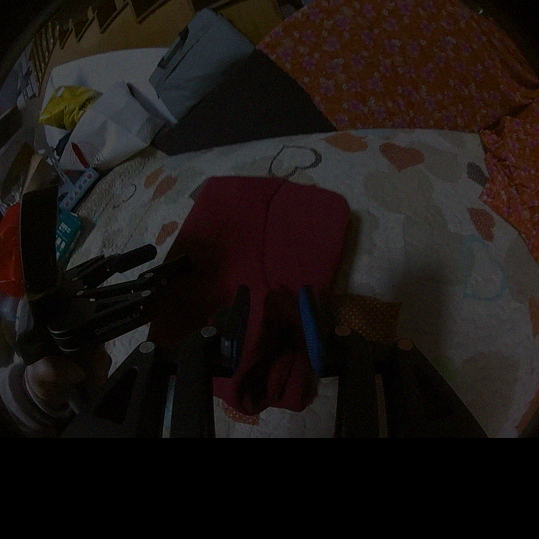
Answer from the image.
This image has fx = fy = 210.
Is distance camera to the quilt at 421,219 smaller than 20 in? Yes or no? Yes.
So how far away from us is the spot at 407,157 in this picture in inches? Roughly 11.5 in.
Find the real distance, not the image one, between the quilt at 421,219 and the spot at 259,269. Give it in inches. Roughly 8.7 in.
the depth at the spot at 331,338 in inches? Roughly 2.9 in.
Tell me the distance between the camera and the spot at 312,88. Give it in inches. Roughly 14.9 in.
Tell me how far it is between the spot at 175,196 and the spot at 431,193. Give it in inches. Roughly 20.0 in.
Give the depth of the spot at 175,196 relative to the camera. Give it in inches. Roughly 17.4 in.
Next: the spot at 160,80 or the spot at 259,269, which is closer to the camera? The spot at 259,269.
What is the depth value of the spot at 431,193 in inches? Roughly 9.3 in.
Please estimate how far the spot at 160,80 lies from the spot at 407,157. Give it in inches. Roughly 29.8 in.
